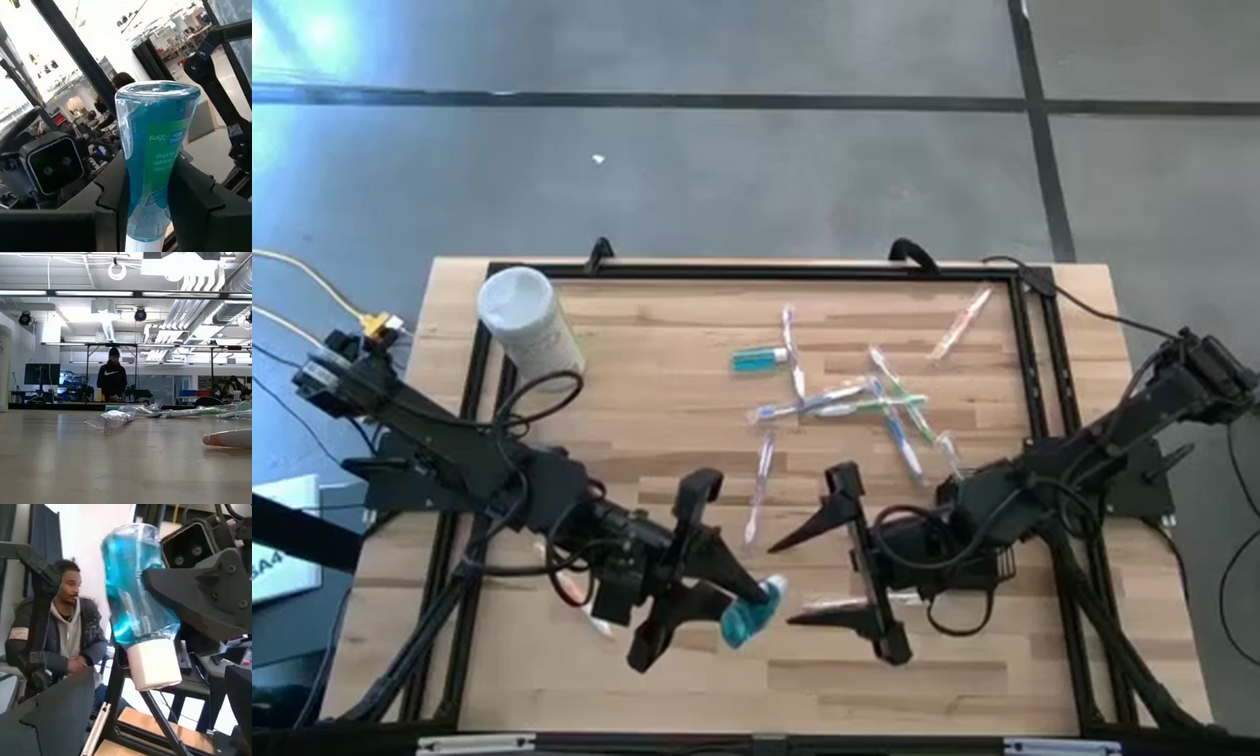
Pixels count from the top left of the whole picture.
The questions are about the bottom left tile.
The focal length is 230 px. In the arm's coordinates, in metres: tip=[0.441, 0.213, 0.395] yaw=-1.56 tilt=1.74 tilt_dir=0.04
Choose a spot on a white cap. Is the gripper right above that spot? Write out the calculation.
White cap: at (155, 663)
Spot straight below the gripper: (164, 673)
Offset right in the image: about -0.007 m
Offset up in the image: about -0.009 m, after correcting for the viewing angle (in raw pixels, the point is above the landing spot)
Image right, in the arm's axes = (cos(yaw), sin(yaw)) = (cos(-1.56), sin(-1.56)) = (0.011, -1.000)
Image up, in the arm's axes = (-sin(yaw), cos(yaw)) = (1.000, 0.011)
Move = offset right * image right + offset up * image up = -0.007 * (0.011, -1.000) + (-0.009) * (1.000, 0.011) = (-0.009, 0.007) m
Target = tip + move = (0.441, 0.213) + (-0.009, 0.007) = (0.432, 0.220) m
Length of the move = sqrt((-0.009)^2 + 0.007^2) = 0.011 m
Lined up (within 0.02 m)? 0.011 < 0.02, so yes
